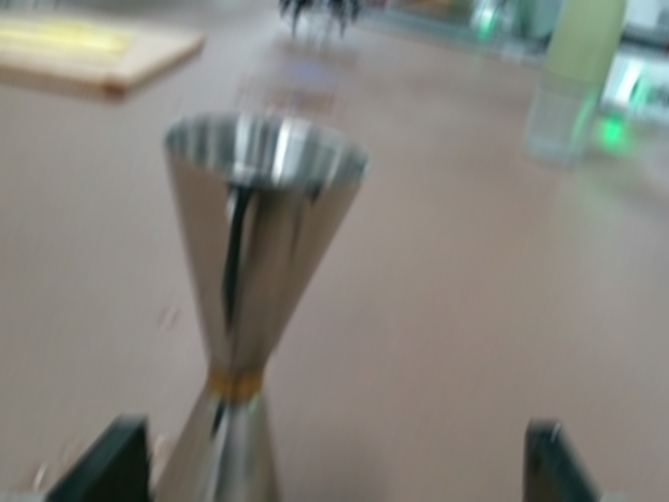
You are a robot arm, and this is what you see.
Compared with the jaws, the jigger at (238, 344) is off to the left.
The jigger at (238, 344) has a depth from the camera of 15.3 cm.
